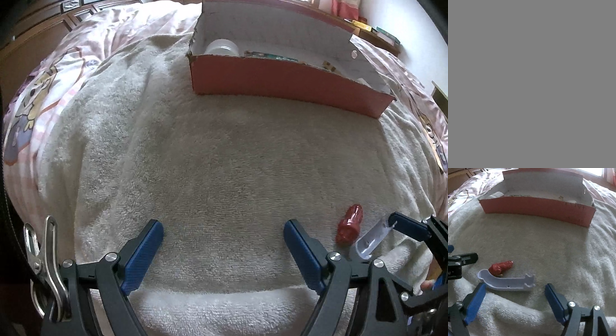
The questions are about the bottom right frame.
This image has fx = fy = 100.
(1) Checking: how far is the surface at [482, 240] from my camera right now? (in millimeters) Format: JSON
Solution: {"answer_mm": 177}
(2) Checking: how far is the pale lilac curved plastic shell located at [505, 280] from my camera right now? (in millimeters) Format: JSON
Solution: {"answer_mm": 120}
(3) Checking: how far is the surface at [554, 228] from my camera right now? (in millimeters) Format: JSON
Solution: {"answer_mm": 182}
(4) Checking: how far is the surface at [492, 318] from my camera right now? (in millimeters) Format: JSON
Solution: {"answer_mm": 80}
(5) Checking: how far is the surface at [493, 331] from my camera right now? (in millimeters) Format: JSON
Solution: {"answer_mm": 73}
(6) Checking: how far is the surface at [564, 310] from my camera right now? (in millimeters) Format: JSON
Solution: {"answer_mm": 67}
